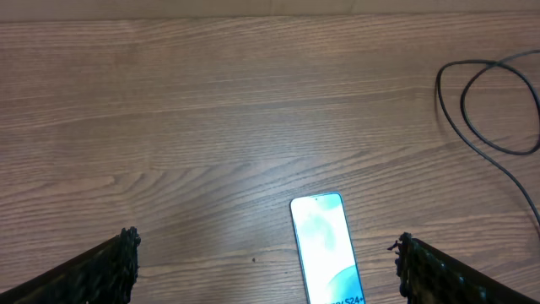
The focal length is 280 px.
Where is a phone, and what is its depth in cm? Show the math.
Location: (332, 283)
Edges: (299, 256), (352, 246)
Apparent size = sqrt((352 - 299)**2 + (256 - 246)**2) = 54 px
Actual size ~ 7.5 cm
Depth = focal length * actual size / apparent size = 280 * 7.5 / 54 = 38.9 cm
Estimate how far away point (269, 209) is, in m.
0.386
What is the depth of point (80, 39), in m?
0.420
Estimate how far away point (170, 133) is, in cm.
39.8
